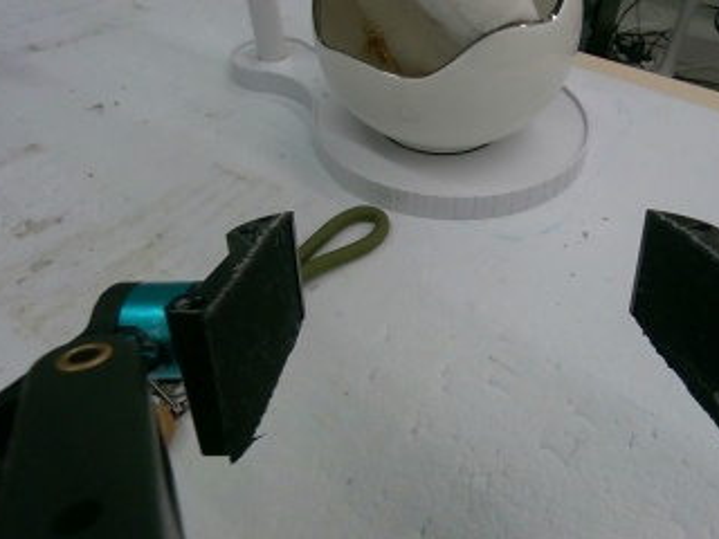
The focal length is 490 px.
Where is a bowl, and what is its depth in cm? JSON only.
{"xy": [443, 93], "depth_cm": 21.4}
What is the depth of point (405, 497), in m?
0.158
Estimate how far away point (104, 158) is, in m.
0.278
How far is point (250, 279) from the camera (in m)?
0.087
